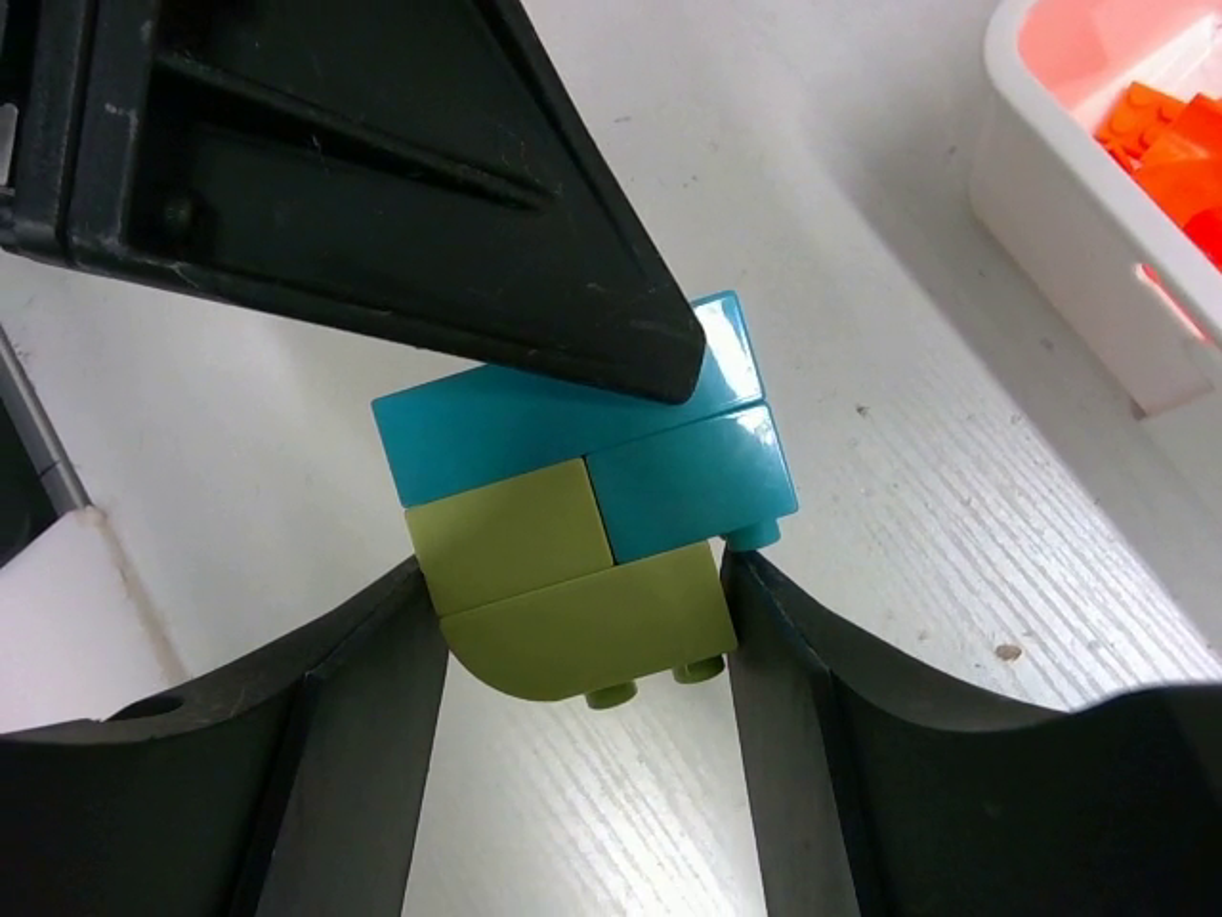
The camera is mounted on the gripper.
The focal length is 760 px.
Planning a pinch grasp on the small teal block near (707,478): how wide is it? Reply in plain English. Answer: It's about 1.9 centimeters across.
Whats the length of the small teal block near (707,478)
Reply in plain English. Answer: Probably 3.1 centimeters.
please estimate depth for the small teal block near (707,478)
Reply in plain English. Answer: Depth: 12.3 centimeters.
